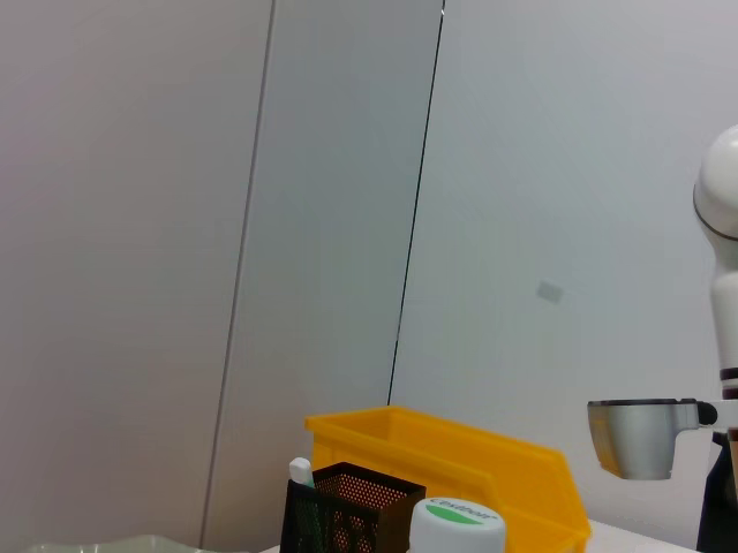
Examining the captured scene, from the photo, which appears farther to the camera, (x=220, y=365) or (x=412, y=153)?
(x=412, y=153)

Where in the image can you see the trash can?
[460, 460]

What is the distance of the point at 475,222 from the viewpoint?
0.933 metres

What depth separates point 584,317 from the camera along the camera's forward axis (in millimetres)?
870

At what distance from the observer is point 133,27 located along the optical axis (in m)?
0.471

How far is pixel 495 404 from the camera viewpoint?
916mm

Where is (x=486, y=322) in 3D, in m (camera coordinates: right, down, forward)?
(0.164, 0.056, 0.923)

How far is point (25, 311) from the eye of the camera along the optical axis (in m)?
0.430

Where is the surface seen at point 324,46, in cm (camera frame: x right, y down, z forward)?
(-3.5, -22.8, 68.8)

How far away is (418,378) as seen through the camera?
0.961 meters

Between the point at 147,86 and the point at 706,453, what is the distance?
2.335 ft

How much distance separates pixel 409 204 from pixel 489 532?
2.433 ft

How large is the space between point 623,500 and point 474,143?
483 mm

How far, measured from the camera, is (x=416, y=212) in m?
0.968

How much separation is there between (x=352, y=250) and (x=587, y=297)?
0.991 feet

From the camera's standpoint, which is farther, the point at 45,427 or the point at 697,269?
the point at 697,269

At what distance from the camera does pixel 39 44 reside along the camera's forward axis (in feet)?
1.346

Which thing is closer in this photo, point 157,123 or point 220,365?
point 157,123
